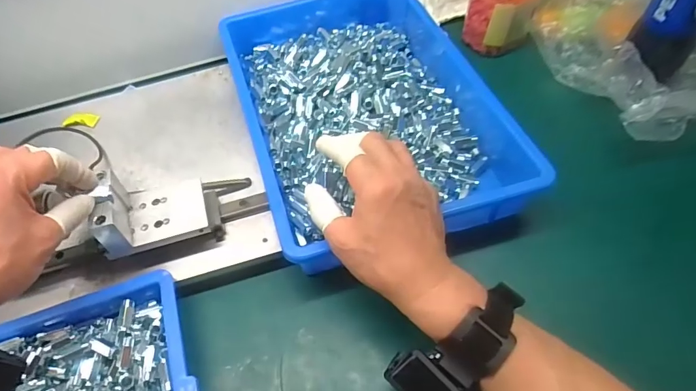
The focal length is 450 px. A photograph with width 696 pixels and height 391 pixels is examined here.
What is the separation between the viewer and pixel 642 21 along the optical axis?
1.704 feet

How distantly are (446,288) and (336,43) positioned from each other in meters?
0.371

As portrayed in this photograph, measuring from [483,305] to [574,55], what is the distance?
0.391 metres

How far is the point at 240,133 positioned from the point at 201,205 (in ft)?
0.404

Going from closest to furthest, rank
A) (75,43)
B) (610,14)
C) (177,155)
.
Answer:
(177,155), (75,43), (610,14)

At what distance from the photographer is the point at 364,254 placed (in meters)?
0.333

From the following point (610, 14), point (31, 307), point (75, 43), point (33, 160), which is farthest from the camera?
point (610, 14)

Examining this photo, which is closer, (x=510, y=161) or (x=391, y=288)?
(x=391, y=288)

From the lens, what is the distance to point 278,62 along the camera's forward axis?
559 millimetres

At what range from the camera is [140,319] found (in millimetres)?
372

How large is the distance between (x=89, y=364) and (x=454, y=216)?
357 millimetres

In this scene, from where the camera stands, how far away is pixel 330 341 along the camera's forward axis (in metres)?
0.387

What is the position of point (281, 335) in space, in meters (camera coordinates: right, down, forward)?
(-0.060, 0.124, 0.388)

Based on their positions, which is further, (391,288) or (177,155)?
(177,155)

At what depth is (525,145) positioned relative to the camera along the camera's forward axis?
1.399ft

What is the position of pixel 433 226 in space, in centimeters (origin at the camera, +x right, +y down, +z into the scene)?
(6.2, 2.4, 34.5)

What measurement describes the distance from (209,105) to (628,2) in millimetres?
513

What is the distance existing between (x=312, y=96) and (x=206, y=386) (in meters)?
0.324

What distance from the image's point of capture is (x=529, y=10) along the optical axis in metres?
0.574

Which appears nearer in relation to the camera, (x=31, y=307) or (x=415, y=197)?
(x=415, y=197)

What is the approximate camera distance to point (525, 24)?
582mm

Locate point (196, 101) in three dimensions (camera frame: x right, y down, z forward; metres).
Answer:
(-0.185, -0.114, 0.529)

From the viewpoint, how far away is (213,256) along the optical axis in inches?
16.26
